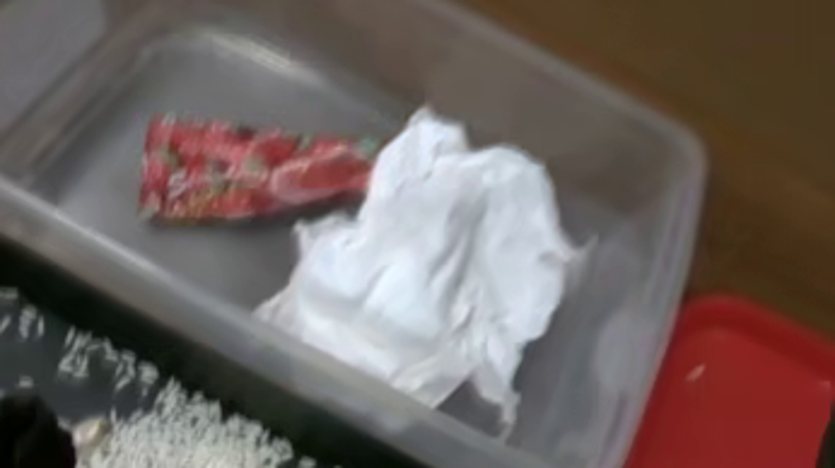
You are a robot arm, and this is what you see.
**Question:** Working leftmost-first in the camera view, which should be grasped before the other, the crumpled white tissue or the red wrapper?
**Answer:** the red wrapper

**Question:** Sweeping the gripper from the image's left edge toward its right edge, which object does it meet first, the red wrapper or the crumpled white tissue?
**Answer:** the red wrapper

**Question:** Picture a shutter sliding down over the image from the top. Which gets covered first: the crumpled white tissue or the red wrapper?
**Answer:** the red wrapper

